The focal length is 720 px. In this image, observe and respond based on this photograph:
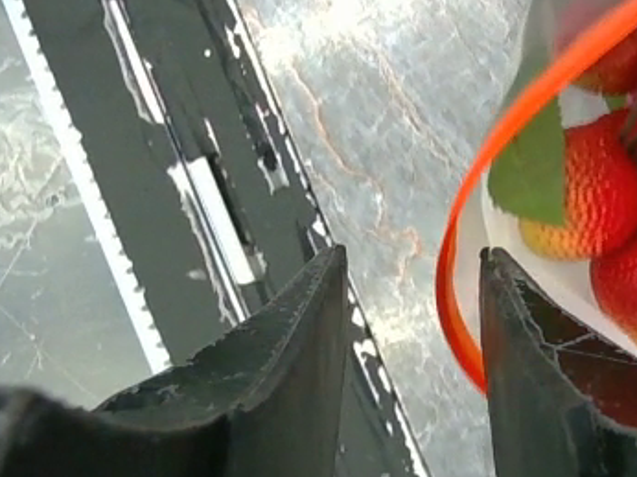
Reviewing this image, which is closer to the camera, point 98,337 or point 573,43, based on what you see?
point 573,43

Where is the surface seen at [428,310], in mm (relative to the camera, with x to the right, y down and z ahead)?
(55, 35, 357)

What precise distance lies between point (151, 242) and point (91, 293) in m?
0.052

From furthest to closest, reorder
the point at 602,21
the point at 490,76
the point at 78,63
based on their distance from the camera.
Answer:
the point at 78,63, the point at 490,76, the point at 602,21

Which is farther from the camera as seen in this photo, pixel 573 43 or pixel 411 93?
pixel 411 93

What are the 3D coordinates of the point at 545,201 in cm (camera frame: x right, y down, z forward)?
(5.9, -0.9, 18.0)

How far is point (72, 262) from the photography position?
0.428 m

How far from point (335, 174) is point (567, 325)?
0.268 metres

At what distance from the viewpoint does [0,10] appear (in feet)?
1.366

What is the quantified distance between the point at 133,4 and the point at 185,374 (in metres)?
0.338

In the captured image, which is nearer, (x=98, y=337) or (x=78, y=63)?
(x=78, y=63)

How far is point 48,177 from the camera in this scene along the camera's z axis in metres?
0.424

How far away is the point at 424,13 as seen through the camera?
330 mm

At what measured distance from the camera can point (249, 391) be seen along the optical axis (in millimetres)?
81

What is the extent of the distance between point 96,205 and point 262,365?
34.6 cm

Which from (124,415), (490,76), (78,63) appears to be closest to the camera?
(124,415)

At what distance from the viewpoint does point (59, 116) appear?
414mm

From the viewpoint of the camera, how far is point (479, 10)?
0.320 m

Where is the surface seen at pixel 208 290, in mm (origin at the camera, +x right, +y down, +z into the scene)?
(-57, 26, 398)

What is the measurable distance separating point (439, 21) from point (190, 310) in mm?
201

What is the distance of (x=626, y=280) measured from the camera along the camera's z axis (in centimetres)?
18.7

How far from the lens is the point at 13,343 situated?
1.486 feet

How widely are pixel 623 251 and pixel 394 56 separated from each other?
182mm
